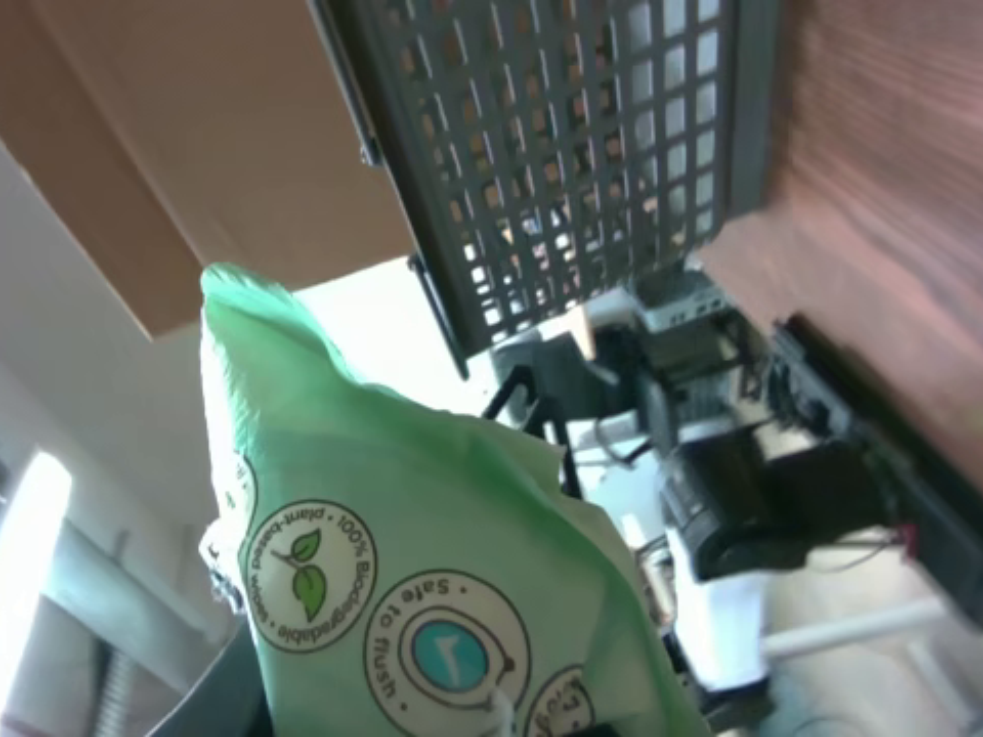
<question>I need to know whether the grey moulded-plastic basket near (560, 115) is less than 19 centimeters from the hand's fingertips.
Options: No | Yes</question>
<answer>No</answer>
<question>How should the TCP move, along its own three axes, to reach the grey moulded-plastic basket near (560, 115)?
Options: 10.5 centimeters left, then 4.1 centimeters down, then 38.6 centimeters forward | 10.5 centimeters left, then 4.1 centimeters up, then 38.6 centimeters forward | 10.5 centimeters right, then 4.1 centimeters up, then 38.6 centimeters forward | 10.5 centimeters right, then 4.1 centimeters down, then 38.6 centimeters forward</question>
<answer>10.5 centimeters right, then 4.1 centimeters up, then 38.6 centimeters forward</answer>
